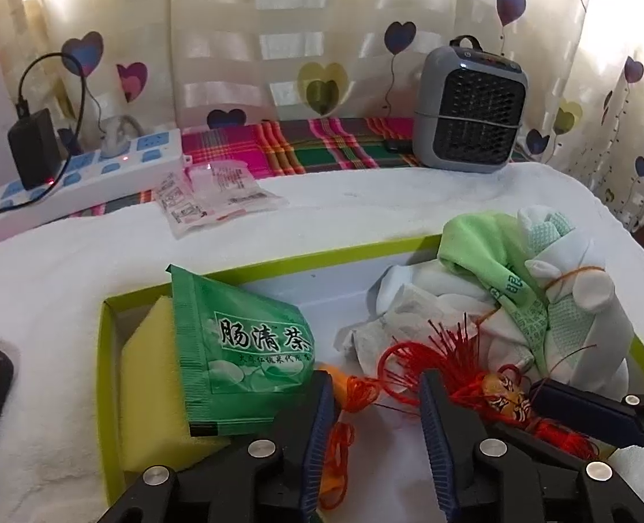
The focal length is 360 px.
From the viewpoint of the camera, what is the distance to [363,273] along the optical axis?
192 mm

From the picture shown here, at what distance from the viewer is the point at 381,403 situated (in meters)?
0.15

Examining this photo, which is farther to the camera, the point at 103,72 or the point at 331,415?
the point at 103,72

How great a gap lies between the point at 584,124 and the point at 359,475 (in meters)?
0.68

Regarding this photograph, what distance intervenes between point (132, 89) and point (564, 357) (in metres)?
0.44

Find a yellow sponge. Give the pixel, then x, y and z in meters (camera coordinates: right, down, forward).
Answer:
(150, 393), at (-0.060, 0.043, 0.105)

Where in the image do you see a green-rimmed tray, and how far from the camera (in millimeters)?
(107, 404), 116 millimeters

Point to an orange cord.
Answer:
(340, 445)

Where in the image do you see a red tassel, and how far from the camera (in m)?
[450,358], 0.143 m

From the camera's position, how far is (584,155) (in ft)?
1.94

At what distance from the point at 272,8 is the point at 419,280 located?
318 millimetres

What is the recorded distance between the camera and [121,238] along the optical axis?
0.23 m

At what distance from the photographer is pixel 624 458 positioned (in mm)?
125

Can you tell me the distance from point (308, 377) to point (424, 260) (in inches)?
4.02

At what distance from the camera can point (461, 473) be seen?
0.06m

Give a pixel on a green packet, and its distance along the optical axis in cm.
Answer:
(236, 352), 12.5 cm

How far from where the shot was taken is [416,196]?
0.991 feet

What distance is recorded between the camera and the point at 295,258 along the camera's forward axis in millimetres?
174

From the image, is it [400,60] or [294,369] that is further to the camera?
[400,60]

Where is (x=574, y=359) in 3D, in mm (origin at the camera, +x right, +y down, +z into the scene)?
(107, 41, 120)

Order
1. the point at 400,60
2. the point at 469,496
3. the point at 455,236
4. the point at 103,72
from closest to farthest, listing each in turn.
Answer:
the point at 469,496, the point at 455,236, the point at 103,72, the point at 400,60

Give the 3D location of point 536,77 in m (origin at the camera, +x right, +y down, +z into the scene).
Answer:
(0.300, -0.281, 0.403)
